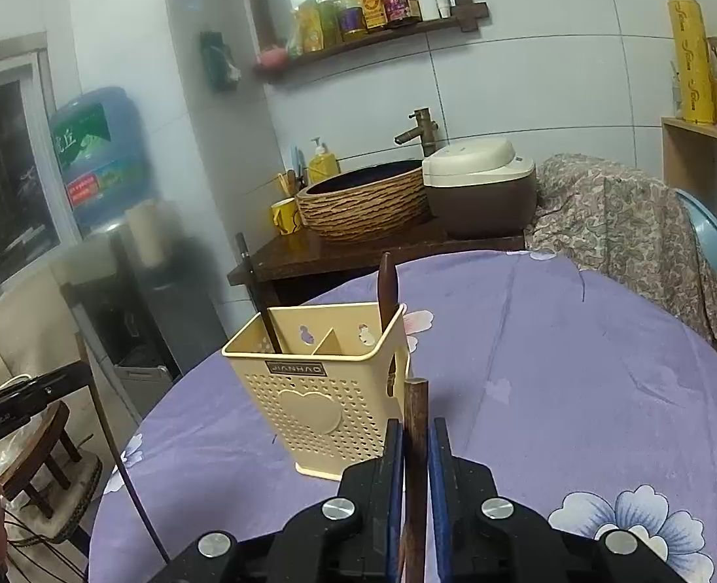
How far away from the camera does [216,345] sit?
4.156 feet

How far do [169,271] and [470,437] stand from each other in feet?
3.014

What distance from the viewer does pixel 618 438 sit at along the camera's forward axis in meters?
0.284

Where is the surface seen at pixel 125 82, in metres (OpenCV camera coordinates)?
(-0.737, -0.651, 0.970)

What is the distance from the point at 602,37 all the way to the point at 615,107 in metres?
0.228

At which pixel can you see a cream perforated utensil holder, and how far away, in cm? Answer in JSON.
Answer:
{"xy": [316, 391], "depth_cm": 28.9}

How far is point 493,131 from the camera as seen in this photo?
1.114m

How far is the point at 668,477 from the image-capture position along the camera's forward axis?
0.749 ft

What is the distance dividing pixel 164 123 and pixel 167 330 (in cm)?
59.6

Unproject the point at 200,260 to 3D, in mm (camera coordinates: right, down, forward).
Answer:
(-488, -103, 1173)

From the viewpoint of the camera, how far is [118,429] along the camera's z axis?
1.155 meters

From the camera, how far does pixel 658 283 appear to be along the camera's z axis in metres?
0.677

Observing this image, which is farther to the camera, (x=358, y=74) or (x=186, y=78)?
(x=358, y=74)

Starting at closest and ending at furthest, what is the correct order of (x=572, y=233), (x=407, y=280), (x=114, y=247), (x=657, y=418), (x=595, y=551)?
1. (x=595, y=551)
2. (x=657, y=418)
3. (x=407, y=280)
4. (x=572, y=233)
5. (x=114, y=247)

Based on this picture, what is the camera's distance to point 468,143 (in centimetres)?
83.2

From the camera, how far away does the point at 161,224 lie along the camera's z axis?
972 mm

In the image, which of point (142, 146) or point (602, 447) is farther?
point (142, 146)

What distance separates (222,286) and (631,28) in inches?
58.32
